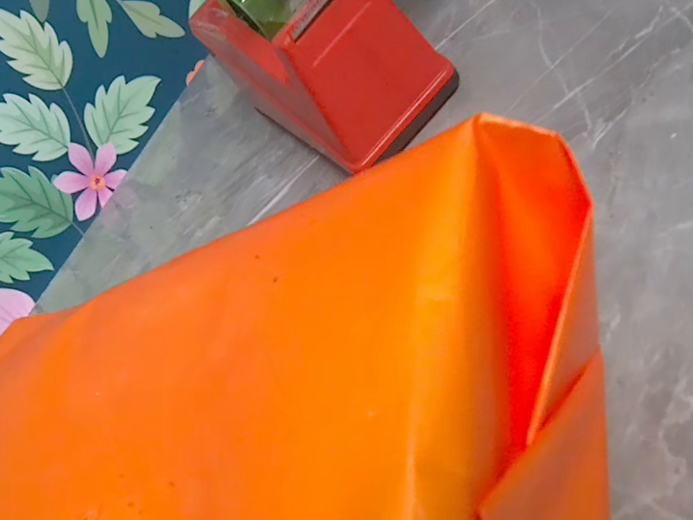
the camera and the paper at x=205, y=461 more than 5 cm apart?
yep
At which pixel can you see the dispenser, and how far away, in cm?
x=335, y=60, 26.0 cm
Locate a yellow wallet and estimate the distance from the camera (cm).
not visible
